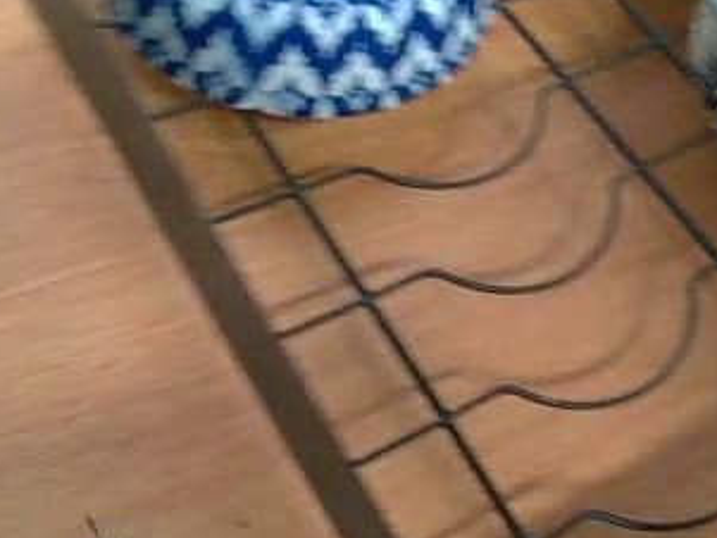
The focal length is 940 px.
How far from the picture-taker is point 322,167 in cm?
27.5

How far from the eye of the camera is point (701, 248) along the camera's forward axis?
27.3 centimetres

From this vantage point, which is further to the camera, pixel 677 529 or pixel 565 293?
pixel 565 293

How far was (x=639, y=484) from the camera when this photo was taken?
23.6cm

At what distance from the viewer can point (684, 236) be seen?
0.901 feet

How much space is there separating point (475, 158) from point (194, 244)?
0.107m

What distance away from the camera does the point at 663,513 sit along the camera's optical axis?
0.762 feet

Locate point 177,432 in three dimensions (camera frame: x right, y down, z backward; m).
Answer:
(-0.044, 0.040, -0.235)

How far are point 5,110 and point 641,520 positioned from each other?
0.208 meters

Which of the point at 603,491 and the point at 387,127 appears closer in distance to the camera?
the point at 603,491

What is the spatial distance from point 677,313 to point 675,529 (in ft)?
0.209

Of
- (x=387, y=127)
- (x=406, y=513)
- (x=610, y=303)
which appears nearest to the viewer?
(x=406, y=513)

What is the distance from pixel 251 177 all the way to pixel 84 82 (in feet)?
0.173

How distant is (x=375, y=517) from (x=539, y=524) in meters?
0.081

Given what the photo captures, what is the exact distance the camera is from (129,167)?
234 millimetres

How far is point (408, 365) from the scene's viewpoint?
0.221m

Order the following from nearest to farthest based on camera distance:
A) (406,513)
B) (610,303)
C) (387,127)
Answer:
(406,513)
(610,303)
(387,127)

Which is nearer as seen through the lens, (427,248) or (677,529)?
(677,529)

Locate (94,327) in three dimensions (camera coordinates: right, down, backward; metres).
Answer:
(-0.067, 0.015, -0.247)

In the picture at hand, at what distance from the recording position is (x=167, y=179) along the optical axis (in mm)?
198

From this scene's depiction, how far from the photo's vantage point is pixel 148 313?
0.820 feet

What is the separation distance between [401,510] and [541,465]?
0.038 m

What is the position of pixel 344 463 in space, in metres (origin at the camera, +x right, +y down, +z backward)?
(-0.002, 0.035, -0.169)
